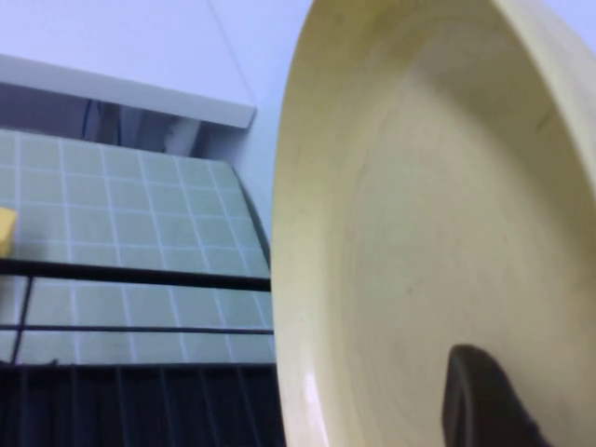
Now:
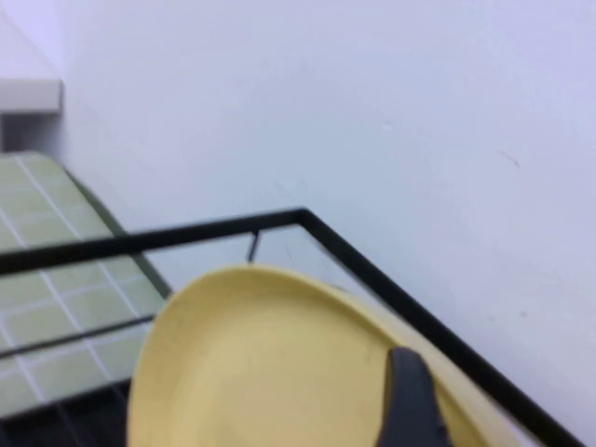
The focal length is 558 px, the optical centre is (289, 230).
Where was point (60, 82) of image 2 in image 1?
[255, 109]
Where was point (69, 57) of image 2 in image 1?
[268, 94]
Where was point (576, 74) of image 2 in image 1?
out of view
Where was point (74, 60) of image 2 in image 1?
[272, 98]
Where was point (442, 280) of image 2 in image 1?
hidden
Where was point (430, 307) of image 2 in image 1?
hidden
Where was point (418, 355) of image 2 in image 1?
on the gripper
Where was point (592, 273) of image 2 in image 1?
out of view
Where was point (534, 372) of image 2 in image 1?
out of view
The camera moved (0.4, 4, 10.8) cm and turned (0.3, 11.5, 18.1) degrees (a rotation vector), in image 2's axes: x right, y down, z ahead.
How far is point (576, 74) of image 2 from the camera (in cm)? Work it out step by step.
In image 1: out of view, so can't triangulate
Depth by eye ≈ 20.8 cm
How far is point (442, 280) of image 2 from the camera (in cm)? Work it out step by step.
In image 1: hidden, so can't triangulate
Depth by eye ≈ 27.5 cm
